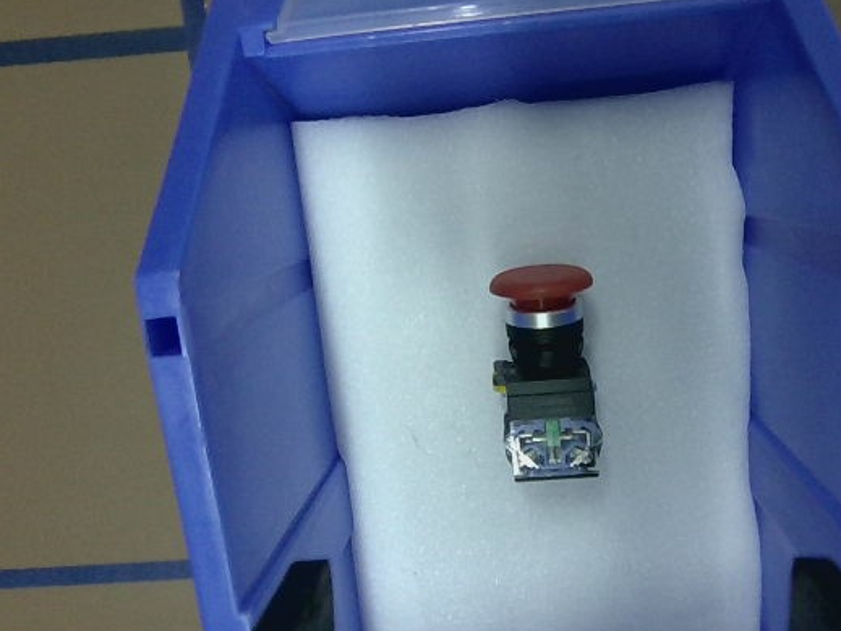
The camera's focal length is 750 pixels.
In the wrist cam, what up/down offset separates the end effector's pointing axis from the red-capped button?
up: 5.2 centimetres
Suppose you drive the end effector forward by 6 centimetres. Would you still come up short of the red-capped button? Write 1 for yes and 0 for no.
1
